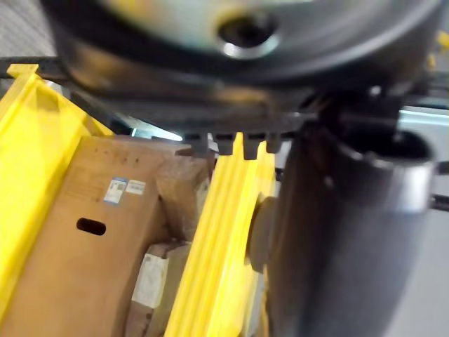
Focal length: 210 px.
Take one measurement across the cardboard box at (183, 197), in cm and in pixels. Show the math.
Real size ~ 20.1 cm
Edges: (183, 156), (183, 239)
Size in pixels = 239 - 156 = 83 px
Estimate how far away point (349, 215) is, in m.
0.05
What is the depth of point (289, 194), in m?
0.06
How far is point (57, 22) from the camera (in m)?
0.04
